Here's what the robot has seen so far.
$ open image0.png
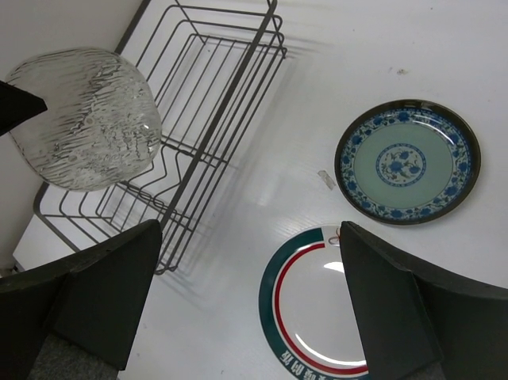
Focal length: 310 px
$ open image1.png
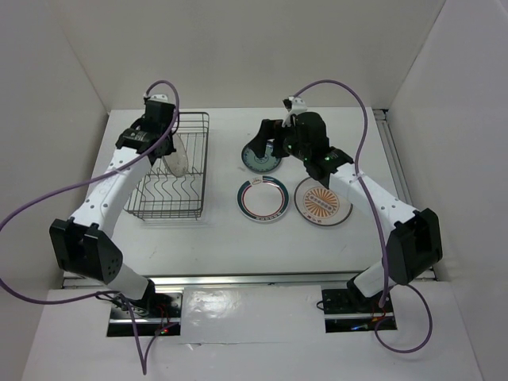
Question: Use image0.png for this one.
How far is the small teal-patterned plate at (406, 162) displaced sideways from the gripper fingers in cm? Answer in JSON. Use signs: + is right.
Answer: {"right_cm": 17.4}

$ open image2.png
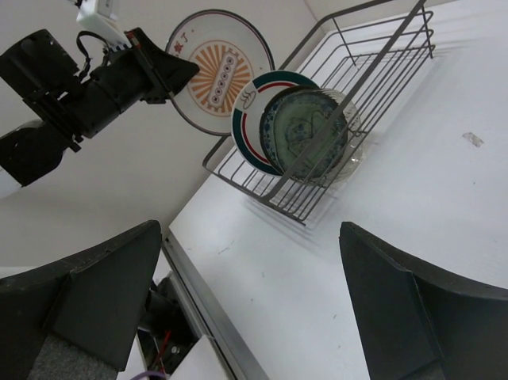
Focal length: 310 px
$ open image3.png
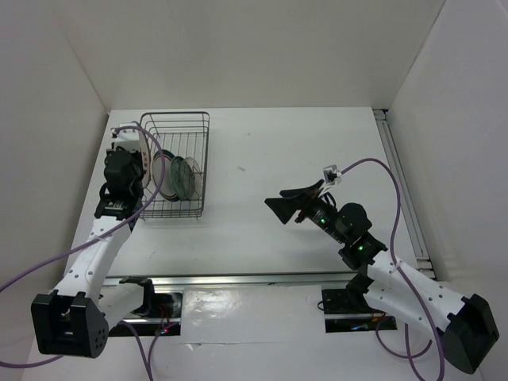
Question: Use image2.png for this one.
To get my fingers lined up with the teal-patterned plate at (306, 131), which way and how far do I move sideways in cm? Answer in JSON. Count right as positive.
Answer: {"right_cm": 7.4}

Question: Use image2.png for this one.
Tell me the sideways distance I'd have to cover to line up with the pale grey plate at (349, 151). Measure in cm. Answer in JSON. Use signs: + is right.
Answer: {"right_cm": 14.4}

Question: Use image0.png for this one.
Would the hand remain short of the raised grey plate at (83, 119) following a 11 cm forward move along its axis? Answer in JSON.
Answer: {"estimate": true}

